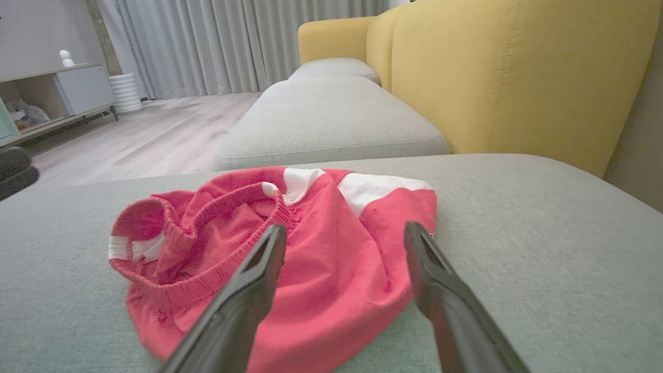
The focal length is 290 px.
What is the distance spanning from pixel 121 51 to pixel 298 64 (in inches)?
76.66

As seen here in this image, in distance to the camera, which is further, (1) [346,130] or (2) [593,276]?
(1) [346,130]

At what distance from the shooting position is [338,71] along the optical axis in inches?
75.41

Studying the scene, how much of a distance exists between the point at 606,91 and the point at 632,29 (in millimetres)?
105

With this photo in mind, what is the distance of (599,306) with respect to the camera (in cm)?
19.0

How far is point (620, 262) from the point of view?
0.226 m

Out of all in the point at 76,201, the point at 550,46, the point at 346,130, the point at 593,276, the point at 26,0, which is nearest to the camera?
the point at 593,276

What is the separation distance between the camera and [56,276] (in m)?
0.251

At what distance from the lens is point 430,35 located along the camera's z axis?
0.883 metres

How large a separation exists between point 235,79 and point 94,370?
3829 millimetres

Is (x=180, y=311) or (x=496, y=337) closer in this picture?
(x=496, y=337)

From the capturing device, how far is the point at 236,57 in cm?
350.7

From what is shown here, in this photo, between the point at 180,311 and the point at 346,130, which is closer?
the point at 180,311

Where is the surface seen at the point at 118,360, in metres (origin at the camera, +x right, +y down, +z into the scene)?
(-0.139, 0.113, 0.181)

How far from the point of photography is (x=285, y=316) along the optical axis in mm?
165

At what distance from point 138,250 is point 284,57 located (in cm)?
363.7

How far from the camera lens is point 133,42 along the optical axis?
134.53 inches

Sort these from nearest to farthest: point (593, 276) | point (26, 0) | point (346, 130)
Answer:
point (593, 276), point (346, 130), point (26, 0)

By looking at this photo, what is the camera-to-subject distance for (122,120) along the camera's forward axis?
9.051 ft

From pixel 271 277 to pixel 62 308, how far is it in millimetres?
243

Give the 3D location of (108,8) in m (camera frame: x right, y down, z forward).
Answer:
(-2.374, -1.894, 3.191)

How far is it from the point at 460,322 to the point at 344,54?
2.907 m

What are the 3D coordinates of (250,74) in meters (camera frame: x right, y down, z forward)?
(-0.953, -1.321, 3.582)
